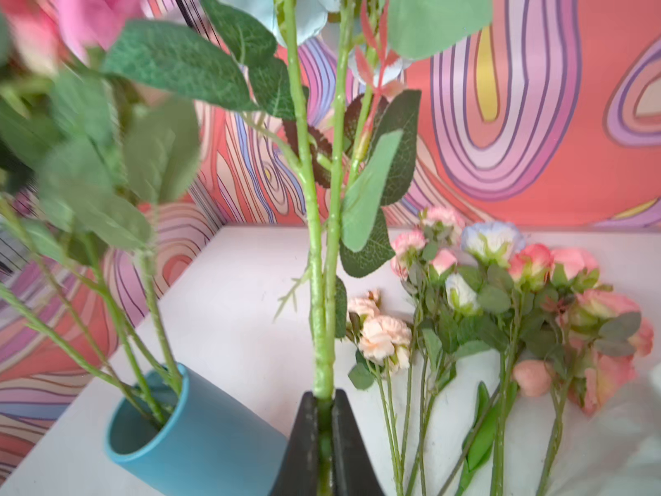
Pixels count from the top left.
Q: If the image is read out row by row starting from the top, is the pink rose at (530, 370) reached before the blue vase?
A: yes
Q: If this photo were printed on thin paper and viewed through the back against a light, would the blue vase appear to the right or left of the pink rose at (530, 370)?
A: right
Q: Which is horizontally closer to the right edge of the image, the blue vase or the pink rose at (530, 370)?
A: the pink rose
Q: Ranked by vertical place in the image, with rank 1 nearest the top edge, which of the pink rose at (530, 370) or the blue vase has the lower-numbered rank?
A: the pink rose
